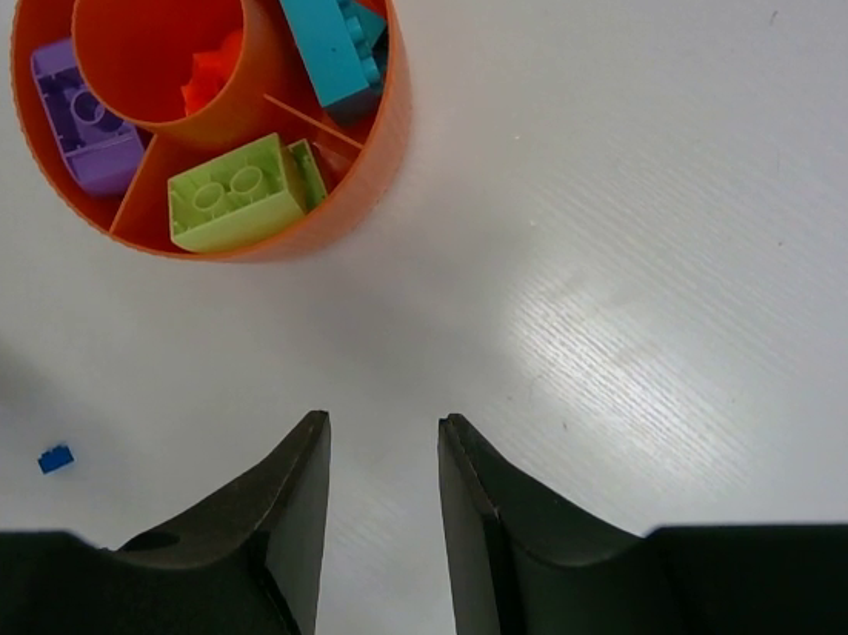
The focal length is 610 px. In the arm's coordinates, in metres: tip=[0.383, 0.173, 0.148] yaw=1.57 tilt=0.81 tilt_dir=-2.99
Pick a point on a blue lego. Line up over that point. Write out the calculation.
Blue lego: pixel (316, 2)
Where the gripper would land: (436, 360)
Error right in the image ≈ -0.034 m
Error up in the image ≈ 0.137 m
Image right, in the arm's axes = (cos(yaw), sin(yaw)) = (cos(1.57), sin(1.57)) = (0.001, 1.000)
Image up, in the arm's axes = (-sin(yaw), cos(yaw)) = (-1.000, 0.001)
Move = error right * image right + error up * image up = -0.034 * (0.001, 1.000) + 0.137 * (-1.000, 0.001) = (-0.137, -0.034) m
Target = tip + move = (0.383, 0.173) + (-0.137, -0.034) = (0.246, 0.139) m
Length of the move = sqrt((-0.137)^2 + (-0.034)^2) = 0.141 m
Lined up already (within 0.02 m)? 0.141 >= 0.02, so no
